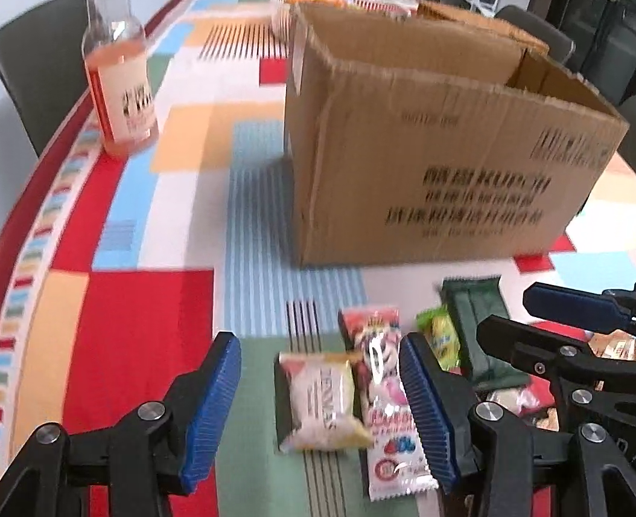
[request] How far back from the lens is the white packet at (320,400), in cm? A rough figure will do. Don't use digits.
[reply] eighteen centimetres
[request] Is the gap between the camera and pixel (381,343) smaller than 40 centimetres? (Y/N)
[reply] Y
[request] Which of pixel (546,445) or pixel (573,145) is the shorter distance from the camera?
[reply] pixel (546,445)
[request] So is pixel (320,494) further from the camera than 40 centimetres, would you say? (Y/N)
[reply] N
[request] How far does the camera sit from pixel (407,104), in cm? A rough figure will do. Don't use digits.
[reply] seventeen centimetres
[request] Estimate the real-world distance between pixel (320,494) and the white packet at (320,400). Answer in cm. A rough figure will do. Don't use digits.
[reply] six centimetres
[request] Work out how far pixel (143,20) is from the camera's viewpoint. Answer in cm. A rough figure will do. Don't use digits.
[reply] one hundred fifty-five centimetres
